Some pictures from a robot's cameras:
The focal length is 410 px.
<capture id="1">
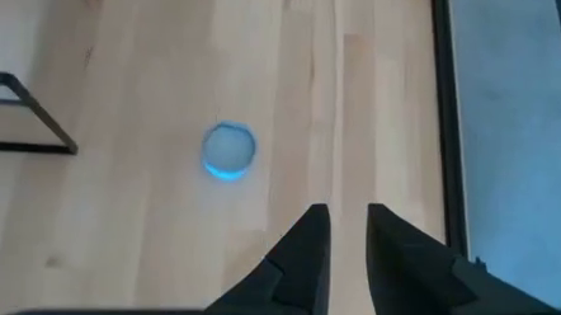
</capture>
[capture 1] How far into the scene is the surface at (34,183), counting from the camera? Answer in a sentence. Relative to the camera, the surface at (34,183) sits at a depth of 467mm.
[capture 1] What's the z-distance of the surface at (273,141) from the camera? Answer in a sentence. The distance from the camera to the surface at (273,141) comes out to 532mm.
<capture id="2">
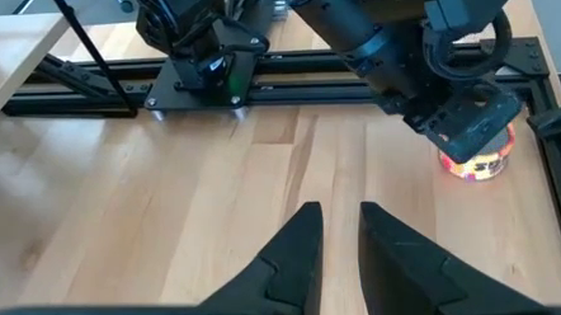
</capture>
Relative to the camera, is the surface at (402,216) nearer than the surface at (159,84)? Yep
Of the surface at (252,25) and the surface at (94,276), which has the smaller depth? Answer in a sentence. Of the surface at (252,25) and the surface at (94,276), nearest the camera position is the surface at (94,276).
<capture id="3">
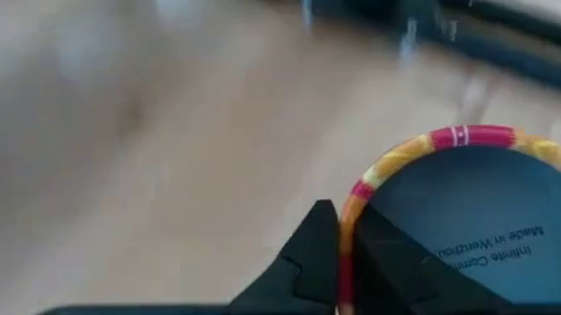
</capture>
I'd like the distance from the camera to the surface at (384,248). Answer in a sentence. The surface at (384,248) lies at roughly 78mm from the camera.
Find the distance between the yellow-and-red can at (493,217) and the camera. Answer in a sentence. From the viewpoint of this photo, the yellow-and-red can at (493,217) is 108mm away.
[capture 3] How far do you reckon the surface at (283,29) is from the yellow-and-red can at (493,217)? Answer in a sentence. The segment joining the surface at (283,29) and the yellow-and-red can at (493,217) has a length of 330mm.
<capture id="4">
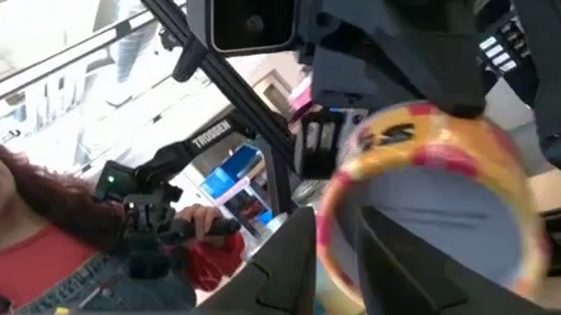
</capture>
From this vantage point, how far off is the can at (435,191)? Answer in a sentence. In camera coordinates, the can at (435,191) has a depth of 111mm.
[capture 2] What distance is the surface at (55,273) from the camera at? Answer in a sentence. The camera sees the surface at (55,273) at a depth of 405mm.
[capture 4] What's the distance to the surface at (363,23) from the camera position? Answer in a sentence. The surface at (363,23) lies at roughly 153mm from the camera.
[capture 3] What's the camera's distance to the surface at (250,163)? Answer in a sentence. The picture puts the surface at (250,163) at a depth of 334mm.
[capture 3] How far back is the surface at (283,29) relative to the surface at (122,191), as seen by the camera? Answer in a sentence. The surface at (283,29) is more remote from the camera than the surface at (122,191) by 75mm.
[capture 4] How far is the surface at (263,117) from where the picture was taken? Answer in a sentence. Measured from the camera, the surface at (263,117) is 619mm away.
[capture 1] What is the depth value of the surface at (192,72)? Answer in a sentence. The distance from the camera to the surface at (192,72) is 539mm.
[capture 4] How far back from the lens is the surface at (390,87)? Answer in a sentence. From where the picture was taken, the surface at (390,87) is about 148mm away.
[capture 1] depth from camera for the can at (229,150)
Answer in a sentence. The camera depth at the can at (229,150) is 496mm.
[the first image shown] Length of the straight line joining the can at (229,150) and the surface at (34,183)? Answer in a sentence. Between the can at (229,150) and the surface at (34,183), the distance is 216mm.
